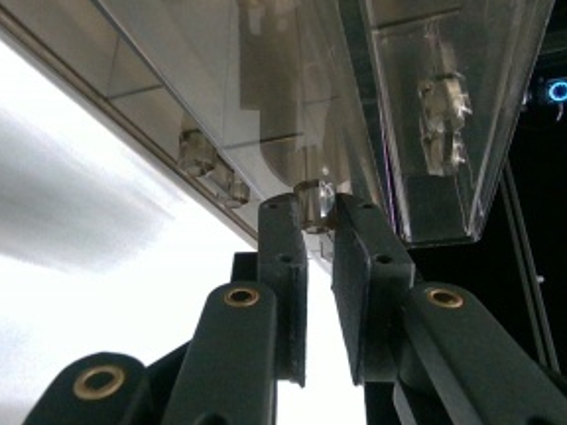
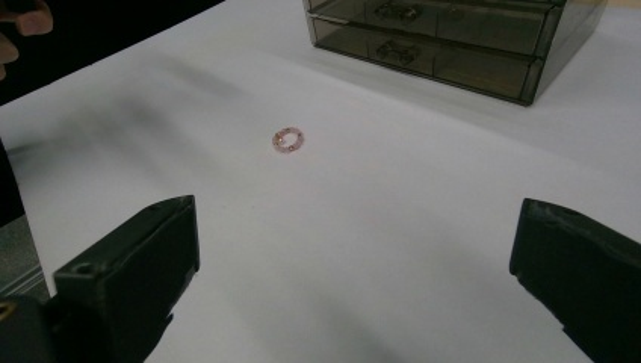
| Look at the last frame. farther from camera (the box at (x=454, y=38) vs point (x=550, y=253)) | box at (x=454, y=38) |
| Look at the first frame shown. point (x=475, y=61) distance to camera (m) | 0.079 |
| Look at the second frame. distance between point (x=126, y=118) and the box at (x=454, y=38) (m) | 0.335 |
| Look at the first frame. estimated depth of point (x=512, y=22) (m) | 0.071 |
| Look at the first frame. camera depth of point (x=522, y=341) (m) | 1.032 |
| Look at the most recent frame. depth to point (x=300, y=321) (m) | 0.172 |
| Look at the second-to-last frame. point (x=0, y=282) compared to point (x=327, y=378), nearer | point (x=0, y=282) |
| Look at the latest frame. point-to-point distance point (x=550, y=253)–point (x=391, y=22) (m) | 0.255 |
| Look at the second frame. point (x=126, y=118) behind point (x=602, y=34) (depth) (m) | 0.085 |
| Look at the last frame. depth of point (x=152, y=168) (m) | 0.288 |
